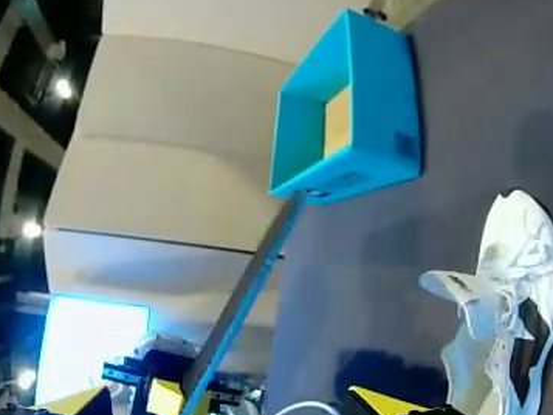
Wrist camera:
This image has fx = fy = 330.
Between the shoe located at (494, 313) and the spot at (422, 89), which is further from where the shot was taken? The spot at (422, 89).
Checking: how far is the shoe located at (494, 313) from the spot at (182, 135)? 204.0 cm.
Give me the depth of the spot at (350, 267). 65.1 cm.
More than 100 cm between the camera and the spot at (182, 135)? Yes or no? Yes.
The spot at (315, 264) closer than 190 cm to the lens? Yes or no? Yes.
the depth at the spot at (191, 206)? 188.8 cm.
